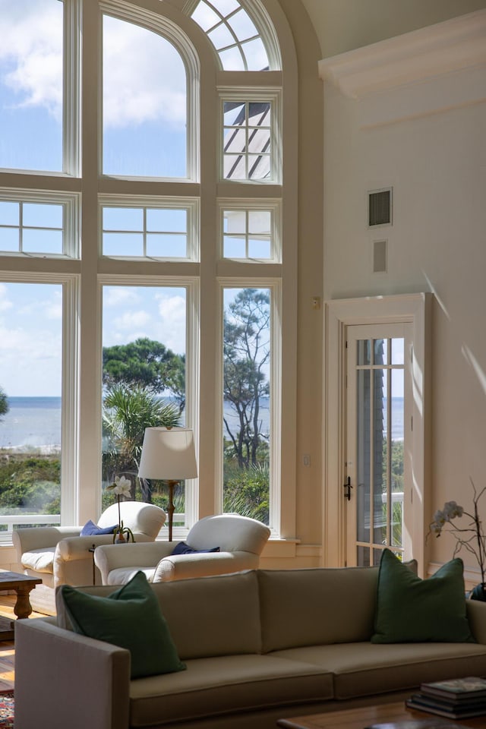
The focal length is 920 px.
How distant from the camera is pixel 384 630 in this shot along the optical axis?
4.55m

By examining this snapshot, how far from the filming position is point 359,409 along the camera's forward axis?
7.59 metres

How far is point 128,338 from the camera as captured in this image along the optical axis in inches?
313

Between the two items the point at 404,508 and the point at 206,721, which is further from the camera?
the point at 404,508

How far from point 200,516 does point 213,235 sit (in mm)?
2416

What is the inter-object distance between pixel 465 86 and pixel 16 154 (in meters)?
3.71

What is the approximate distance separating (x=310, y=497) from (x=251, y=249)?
2208 mm

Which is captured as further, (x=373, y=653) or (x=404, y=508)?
(x=404, y=508)

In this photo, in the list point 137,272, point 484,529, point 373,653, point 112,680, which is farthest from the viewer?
point 137,272

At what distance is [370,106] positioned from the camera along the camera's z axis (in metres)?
7.48

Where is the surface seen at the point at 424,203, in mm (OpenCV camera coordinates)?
(1412, -1258, 7152)

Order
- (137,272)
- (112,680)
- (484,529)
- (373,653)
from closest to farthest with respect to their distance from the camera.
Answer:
(112,680)
(373,653)
(484,529)
(137,272)

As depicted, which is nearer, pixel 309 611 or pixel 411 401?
pixel 309 611

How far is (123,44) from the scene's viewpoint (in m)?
8.00

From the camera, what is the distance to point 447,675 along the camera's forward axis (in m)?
4.20

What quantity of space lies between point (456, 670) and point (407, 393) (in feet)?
10.6

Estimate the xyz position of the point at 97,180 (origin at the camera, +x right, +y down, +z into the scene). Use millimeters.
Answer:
(-1232, -1561, 7777)

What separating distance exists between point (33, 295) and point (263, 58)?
2.89 metres

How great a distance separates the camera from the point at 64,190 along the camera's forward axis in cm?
773

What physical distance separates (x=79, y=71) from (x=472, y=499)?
478 cm

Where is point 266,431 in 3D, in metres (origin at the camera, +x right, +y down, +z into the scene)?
(0.20, 0.59, 8.02)

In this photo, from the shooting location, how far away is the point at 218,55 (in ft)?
26.4

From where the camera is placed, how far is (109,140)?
7.93 m
